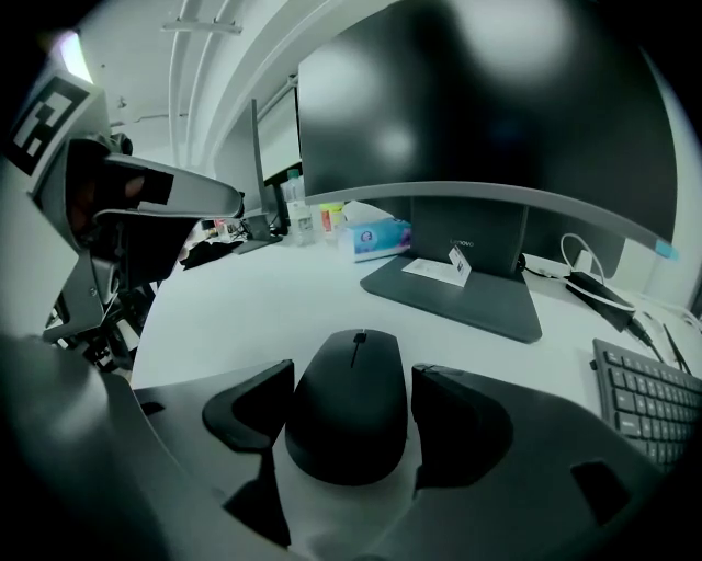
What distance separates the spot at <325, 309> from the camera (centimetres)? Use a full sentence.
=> In this image, the depth of the spot at <325, 309> is roughly 19.0 centimetres.
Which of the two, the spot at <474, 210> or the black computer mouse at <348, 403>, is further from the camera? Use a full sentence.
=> Depth comparison of the spot at <474, 210> and the black computer mouse at <348, 403>: the farther is the spot at <474, 210>.
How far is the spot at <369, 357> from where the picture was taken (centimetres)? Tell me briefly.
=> The spot at <369, 357> sits 10.5 centimetres from the camera.
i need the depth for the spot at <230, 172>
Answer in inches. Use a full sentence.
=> From the viewpoint of this photo, the spot at <230, 172> is 18.0 inches away.
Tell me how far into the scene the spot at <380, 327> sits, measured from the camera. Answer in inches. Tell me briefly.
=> The depth of the spot at <380, 327> is 6.1 inches.
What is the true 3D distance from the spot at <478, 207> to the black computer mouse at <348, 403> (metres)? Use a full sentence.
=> A straight line from the spot at <478, 207> to the black computer mouse at <348, 403> would be 0.264 metres long.
